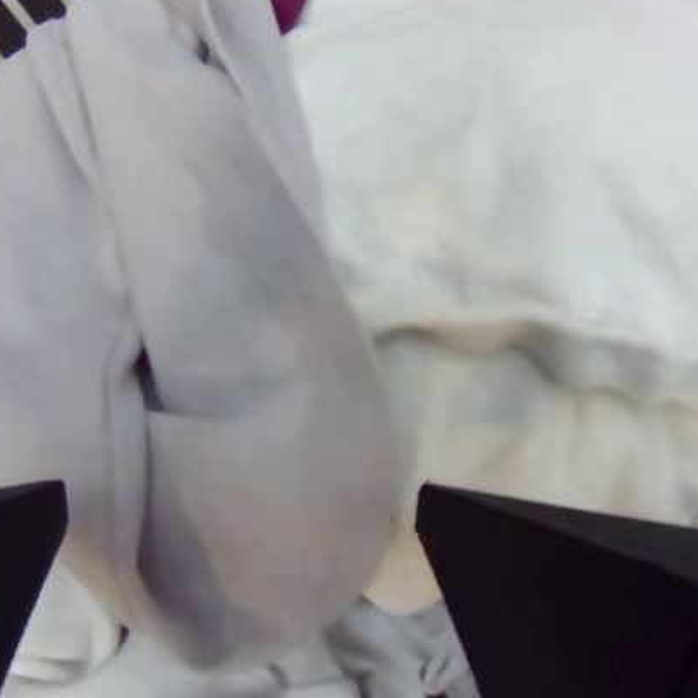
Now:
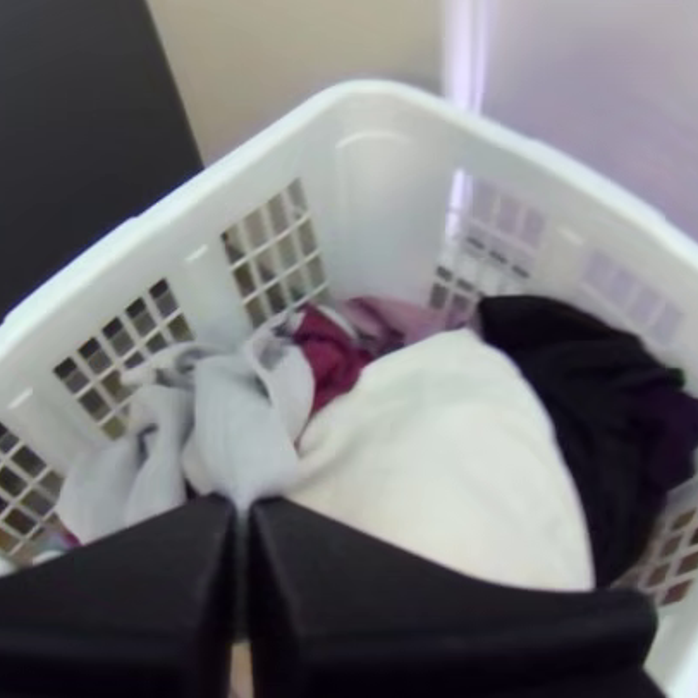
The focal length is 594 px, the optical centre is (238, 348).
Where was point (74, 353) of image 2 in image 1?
out of view
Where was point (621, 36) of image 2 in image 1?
out of view
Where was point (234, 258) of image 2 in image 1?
out of view
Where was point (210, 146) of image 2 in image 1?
out of view
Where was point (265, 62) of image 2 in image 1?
out of view
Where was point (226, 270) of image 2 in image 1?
out of view
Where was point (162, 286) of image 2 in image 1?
out of view
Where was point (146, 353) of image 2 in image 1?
out of view
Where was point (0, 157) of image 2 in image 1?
out of view
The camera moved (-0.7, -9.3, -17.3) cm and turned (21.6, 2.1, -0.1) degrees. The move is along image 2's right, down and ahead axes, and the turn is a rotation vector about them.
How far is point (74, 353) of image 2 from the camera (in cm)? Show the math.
Match in image 1: out of view, so can't triangulate
Estimated depth ≈ 37.9 cm
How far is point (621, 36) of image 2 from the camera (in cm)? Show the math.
Match in image 1: out of view, so can't triangulate
Estimated depth ≈ 37.3 cm
